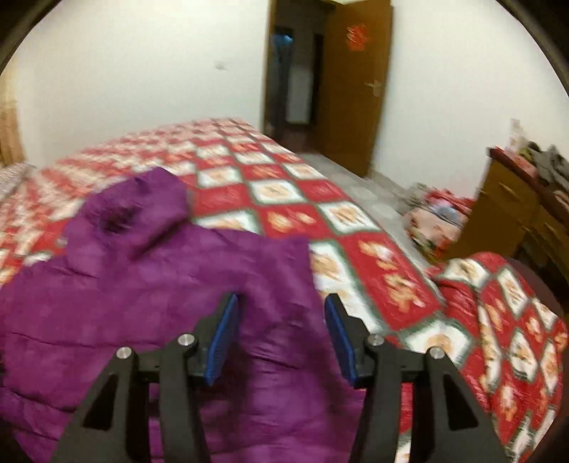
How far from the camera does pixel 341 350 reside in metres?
0.079

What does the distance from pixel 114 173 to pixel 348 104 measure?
2091 mm

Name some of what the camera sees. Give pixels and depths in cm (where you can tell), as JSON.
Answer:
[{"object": "open door", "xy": [351, 89], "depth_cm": 162.8}, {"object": "wooden dresser", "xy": [515, 210]}, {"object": "jacket", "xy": [160, 285], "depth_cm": 17.7}]

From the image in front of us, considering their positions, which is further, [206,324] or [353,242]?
[353,242]

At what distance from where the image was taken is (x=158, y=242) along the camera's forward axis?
8.83 inches

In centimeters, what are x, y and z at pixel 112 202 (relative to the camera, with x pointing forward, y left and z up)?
(24.9, 24.4, 6.1)

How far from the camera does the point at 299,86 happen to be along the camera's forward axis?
2729mm

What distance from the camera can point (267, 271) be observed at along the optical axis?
186 mm

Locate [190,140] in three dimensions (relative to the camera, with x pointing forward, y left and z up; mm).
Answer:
(603, 283, 329)

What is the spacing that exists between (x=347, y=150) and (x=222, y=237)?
2111mm

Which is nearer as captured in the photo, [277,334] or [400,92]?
[277,334]

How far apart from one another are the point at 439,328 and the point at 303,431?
16.5 centimetres

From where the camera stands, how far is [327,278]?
218 millimetres

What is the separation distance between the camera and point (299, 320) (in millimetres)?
154

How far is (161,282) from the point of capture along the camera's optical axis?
18.0 cm

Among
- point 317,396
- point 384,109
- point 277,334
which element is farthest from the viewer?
point 384,109

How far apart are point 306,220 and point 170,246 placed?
0.177 meters

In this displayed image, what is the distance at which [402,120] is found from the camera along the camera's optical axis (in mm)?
1348
